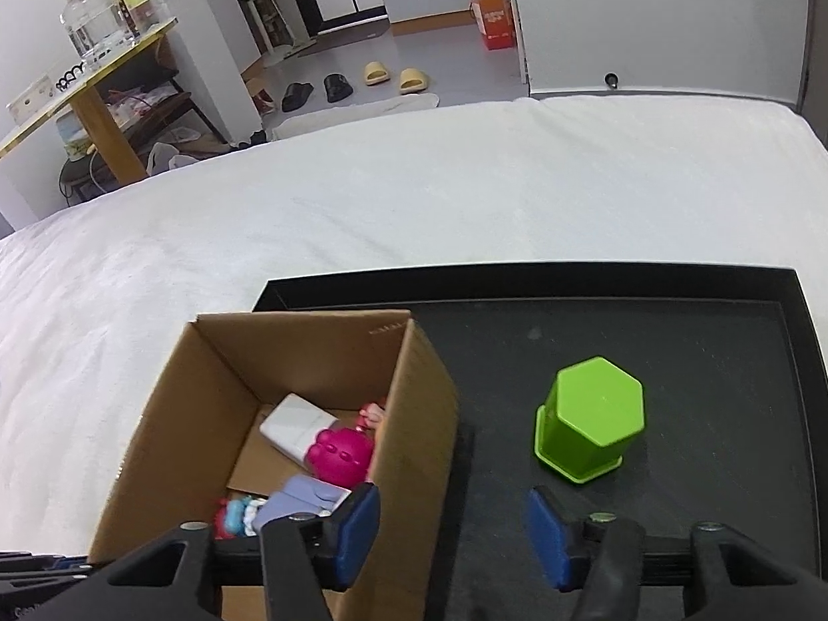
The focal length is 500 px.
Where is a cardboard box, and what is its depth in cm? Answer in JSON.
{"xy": [418, 416], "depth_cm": 23.4}
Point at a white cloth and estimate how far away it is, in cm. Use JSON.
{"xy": [438, 190], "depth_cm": 47.9}
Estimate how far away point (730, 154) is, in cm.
42.3
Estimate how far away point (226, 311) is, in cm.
44.3
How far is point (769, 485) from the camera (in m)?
0.246
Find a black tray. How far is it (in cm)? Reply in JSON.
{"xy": [705, 350], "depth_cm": 30.4}
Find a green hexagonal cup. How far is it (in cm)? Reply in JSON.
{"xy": [592, 418], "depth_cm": 23.9}
